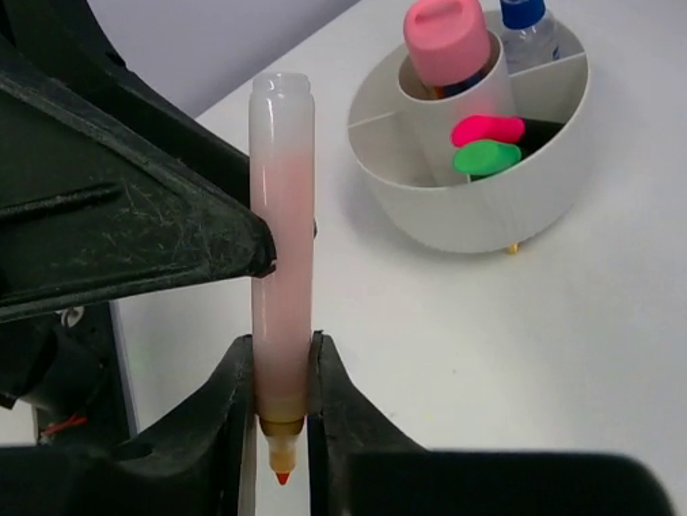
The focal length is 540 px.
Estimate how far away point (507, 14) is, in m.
0.291
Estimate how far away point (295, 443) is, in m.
0.131
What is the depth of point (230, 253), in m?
0.112
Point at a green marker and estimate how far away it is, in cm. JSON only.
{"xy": [482, 159], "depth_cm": 27.3}
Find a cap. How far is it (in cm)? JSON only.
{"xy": [446, 33], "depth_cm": 27.4}
